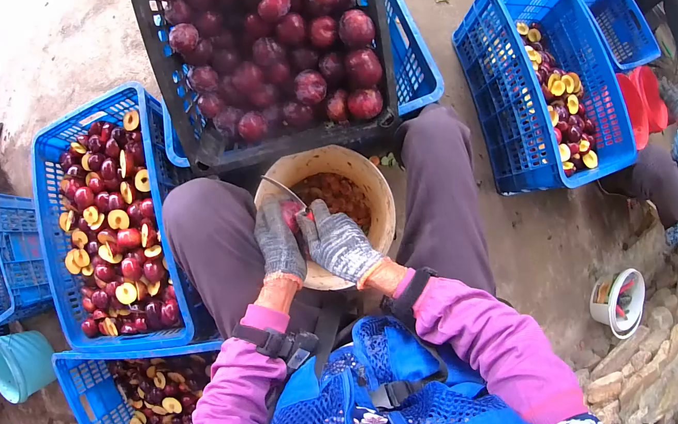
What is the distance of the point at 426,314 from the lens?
0.358m

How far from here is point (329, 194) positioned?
0.834 m

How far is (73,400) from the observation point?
0.493 meters

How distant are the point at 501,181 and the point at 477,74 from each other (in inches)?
12.46

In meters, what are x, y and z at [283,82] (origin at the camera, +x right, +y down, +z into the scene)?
(-0.088, -0.209, 0.480)

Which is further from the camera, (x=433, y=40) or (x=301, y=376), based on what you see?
(x=433, y=40)

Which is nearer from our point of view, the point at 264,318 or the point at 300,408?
the point at 300,408

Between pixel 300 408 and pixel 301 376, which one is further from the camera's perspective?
pixel 301 376

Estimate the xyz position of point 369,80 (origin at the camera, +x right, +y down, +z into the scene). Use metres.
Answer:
(0.048, -0.191, 0.439)

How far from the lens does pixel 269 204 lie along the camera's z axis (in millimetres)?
435

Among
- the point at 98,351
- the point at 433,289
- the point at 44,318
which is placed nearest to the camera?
the point at 433,289

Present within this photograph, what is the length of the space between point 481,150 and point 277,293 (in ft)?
2.436

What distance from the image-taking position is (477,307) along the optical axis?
344 millimetres

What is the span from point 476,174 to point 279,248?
0.689 meters

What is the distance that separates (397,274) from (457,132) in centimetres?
21.2

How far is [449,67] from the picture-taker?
0.879 metres

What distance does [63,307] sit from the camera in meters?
0.500

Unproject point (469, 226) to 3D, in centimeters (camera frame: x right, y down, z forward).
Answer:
(18.4, 2.3, 42.2)

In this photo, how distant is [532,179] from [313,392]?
697 mm

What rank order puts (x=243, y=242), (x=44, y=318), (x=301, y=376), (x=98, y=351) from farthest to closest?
(x=44, y=318) > (x=98, y=351) > (x=243, y=242) > (x=301, y=376)

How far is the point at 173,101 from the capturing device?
0.387m

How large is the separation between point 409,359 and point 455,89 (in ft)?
2.587

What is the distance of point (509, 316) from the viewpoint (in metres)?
0.319
